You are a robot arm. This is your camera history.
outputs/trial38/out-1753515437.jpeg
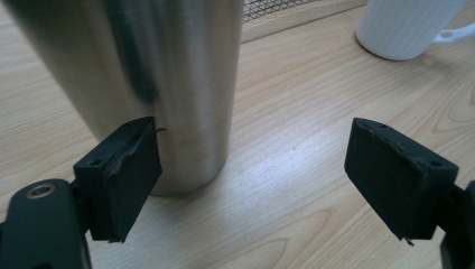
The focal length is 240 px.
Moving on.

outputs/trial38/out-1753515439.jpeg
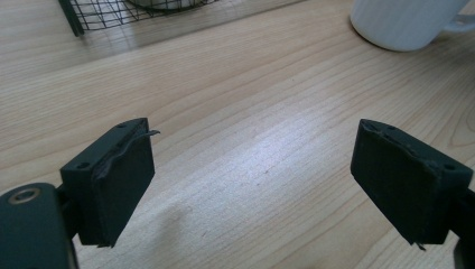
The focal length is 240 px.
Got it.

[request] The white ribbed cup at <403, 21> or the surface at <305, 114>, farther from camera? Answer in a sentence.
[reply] That would be the white ribbed cup at <403, 21>.
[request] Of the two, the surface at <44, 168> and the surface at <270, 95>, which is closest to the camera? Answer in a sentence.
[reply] That would be the surface at <44, 168>.
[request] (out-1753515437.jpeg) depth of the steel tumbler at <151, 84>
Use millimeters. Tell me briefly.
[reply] Somewhere near 90 millimeters.
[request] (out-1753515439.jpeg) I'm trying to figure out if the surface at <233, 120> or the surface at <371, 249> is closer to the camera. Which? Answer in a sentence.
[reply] The closer one is the surface at <371, 249>.
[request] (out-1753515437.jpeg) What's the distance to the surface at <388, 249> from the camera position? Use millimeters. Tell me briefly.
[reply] 163 millimeters.
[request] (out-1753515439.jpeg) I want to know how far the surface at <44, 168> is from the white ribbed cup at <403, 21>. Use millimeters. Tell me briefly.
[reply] ~284 millimeters
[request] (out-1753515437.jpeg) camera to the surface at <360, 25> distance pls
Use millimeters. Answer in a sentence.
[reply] It's roughly 294 millimeters from the lens.
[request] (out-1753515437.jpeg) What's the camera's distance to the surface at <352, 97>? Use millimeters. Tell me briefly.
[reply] About 245 millimeters from the camera.
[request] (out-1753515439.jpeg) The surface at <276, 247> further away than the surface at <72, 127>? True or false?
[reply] False.
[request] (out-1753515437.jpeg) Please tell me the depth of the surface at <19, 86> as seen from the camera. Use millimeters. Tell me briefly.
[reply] Estimated at 219 millimeters.
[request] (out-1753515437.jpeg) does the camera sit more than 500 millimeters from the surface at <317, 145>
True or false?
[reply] False.
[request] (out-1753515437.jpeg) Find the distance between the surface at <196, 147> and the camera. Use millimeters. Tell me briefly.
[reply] 133 millimeters or so.
